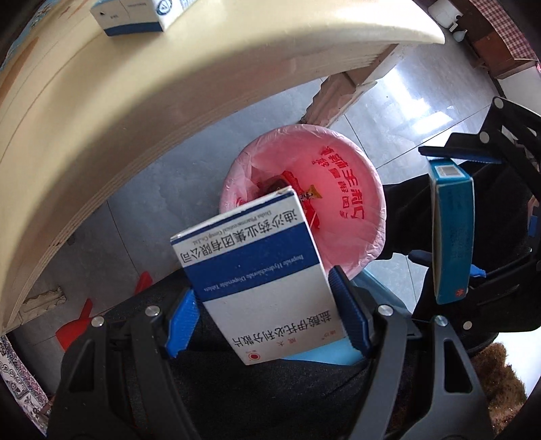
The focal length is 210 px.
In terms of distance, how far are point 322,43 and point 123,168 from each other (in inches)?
7.93

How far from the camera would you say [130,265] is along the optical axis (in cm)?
52.7

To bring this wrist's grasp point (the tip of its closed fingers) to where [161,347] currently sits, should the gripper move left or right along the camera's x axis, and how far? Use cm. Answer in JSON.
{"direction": "left", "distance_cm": 3.9}

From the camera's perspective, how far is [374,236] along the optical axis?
30.7 centimetres

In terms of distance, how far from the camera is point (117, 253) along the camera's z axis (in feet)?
1.71

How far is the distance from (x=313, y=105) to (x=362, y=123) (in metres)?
0.24

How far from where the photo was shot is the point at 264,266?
0.281 ft

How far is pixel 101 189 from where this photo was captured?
157 millimetres

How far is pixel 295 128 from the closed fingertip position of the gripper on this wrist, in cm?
23.2

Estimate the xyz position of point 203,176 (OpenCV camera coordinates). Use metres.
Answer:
(-0.187, -0.114, 0.545)

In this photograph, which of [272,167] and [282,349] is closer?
[282,349]

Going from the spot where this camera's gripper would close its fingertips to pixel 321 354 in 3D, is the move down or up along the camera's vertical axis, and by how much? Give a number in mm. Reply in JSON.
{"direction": "down", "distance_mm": 193}

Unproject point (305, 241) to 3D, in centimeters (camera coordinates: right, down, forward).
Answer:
(1.4, 1.0, 8.4)

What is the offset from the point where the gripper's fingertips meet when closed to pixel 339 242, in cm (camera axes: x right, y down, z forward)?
(13.6, 1.4, 26.0)

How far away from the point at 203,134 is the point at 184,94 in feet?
1.59

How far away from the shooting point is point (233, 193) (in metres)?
0.30

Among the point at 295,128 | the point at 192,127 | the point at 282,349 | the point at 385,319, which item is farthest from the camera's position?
the point at 295,128

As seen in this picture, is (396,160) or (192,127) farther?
(396,160)

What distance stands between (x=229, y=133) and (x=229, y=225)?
0.53 metres

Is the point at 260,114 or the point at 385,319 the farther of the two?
the point at 260,114

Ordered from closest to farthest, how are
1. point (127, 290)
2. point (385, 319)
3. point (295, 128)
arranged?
point (385, 319), point (295, 128), point (127, 290)

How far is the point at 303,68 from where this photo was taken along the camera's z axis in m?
0.16

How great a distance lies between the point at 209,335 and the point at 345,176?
1.126 ft

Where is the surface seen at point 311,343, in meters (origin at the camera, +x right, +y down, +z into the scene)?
(0.021, 0.066, 0.094)

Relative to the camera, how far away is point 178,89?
98mm

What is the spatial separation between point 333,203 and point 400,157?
39.6 centimetres

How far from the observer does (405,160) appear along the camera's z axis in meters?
0.61
